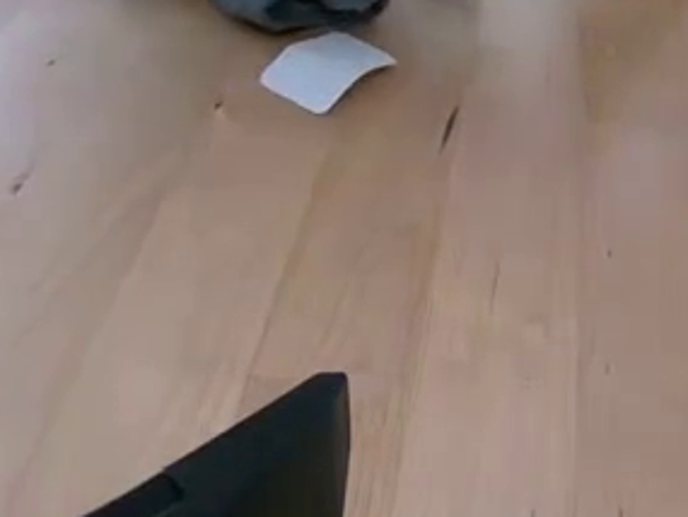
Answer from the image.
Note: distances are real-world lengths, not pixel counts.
dist the spot at pixel <433, 402> to the spot at pixel <568, 170> - 4.6 in
nearer to lens (the spot at pixel <476, 484> / the spot at pixel <568, 170>) - the spot at pixel <476, 484>
camera-nearest of the spot at pixel <433, 402> and the spot at pixel <317, 172> - the spot at pixel <433, 402>
